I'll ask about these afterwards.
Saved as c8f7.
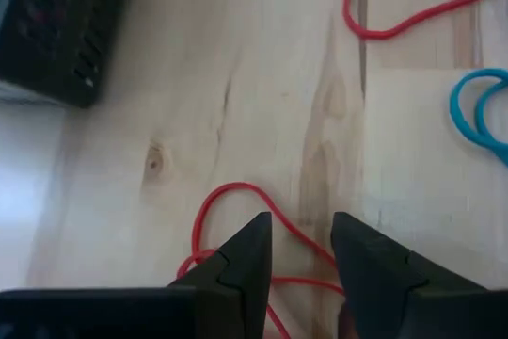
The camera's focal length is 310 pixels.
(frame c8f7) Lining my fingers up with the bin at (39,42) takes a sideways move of 10 cm to the left.
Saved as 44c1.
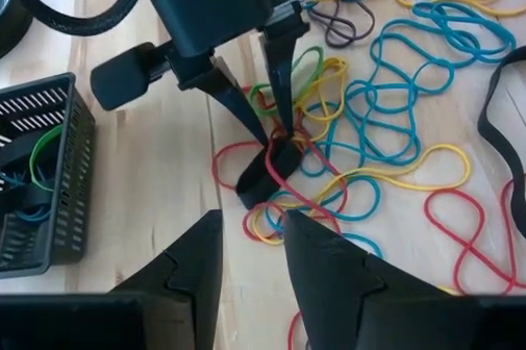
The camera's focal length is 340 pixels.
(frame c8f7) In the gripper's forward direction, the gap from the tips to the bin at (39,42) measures 2 cm.
